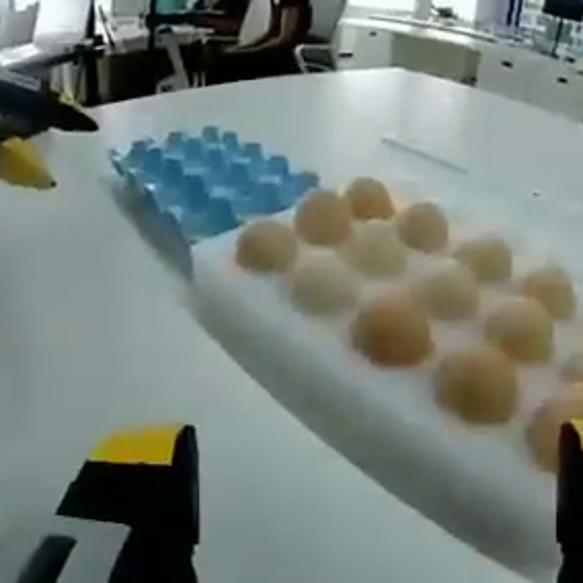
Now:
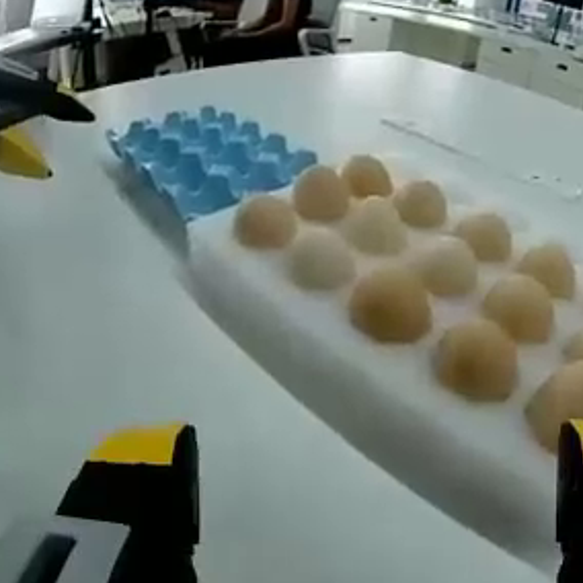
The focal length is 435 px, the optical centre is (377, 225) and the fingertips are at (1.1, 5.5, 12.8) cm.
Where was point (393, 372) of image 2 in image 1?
[394, 395]
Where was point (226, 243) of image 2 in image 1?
[229, 266]
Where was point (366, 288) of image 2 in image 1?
[368, 311]
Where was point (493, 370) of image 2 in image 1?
[493, 392]
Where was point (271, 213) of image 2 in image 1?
[274, 237]
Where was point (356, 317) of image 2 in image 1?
[357, 340]
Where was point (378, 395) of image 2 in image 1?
[380, 417]
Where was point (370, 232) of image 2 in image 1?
[372, 255]
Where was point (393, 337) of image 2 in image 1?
[394, 360]
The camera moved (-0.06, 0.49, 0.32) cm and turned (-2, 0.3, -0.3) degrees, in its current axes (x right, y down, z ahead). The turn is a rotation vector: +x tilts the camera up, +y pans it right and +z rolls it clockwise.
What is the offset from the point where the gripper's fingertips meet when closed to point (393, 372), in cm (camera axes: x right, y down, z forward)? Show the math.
In image 1: (394, 395)
Lens distortion: small
Without the rotation = (394, 395) rotated by (2, -0.3, 0.3) degrees = (391, 378)
Shift in y = 378 − 372 = 6 px, too small to triangulate
Depth ≈ 19.1 cm
Right of the camera ≈ 0.7 cm
Down from the camera ≈ 6.7 cm
Offset = (right, down, depth) − fingertips = (0.7, 6.7, 19.1) − (1.1, 5.5, 12.8) = (-0.4, 1.2, 6.3) cm
If I closed now, would that point be between the fingertips? no
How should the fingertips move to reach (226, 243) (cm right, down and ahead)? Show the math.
In image 1: (229, 266)
Lens distortion: small
Without the rotation = (229, 266) rotated by (2, -0.3, 0.3) degrees = (227, 250)
Shift in y = 250 − 243 = 7 px, too small to triangulate
Depth ≈ 25.6 cm
Right of the camera ≈ -9.3 cm
Down from the camera ≈ 1.1 cm
Offset = (right, down, depth) − fingertips = (-9.3, 1.1, 25.6) − (1.1, 5.5, 12.8) = (-10.4, -4.4, 12.8) cm
If I closed now, would that point be between the fingertips? no
